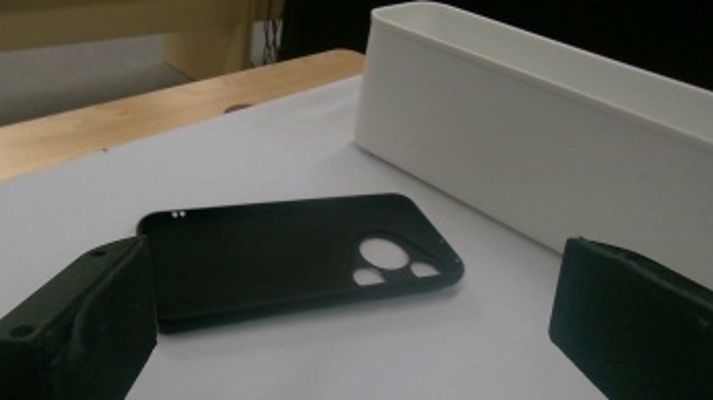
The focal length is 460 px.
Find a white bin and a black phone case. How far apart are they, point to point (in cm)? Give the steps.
White bin: pixel (592, 151), depth ≈ 24.2 cm
Black phone case: pixel (254, 260), depth ≈ 24.0 cm
Gap in the image plane ≈ 19.0 cm
Depth gap = 24.2 - 24.0 = 0.2 cm
Straight-line distance = sqrt(gap in the image plane^2 + depth gap^2) = sqrt(19.0^2 + 0.2^2) = 19.0 cm
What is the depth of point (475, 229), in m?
0.294
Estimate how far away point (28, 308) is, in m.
0.067
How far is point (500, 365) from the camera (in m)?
0.214
